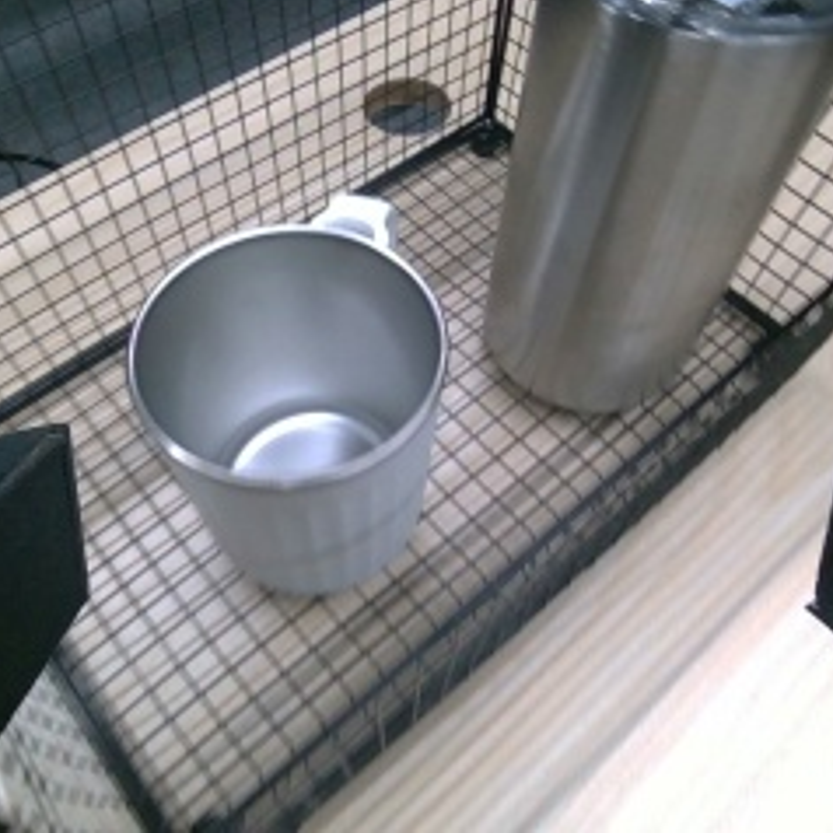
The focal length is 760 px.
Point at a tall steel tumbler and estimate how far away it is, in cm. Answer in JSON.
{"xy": [677, 82], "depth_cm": 18.8}
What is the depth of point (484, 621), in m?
0.27
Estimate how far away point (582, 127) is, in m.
0.21
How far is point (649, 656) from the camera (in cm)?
27.2
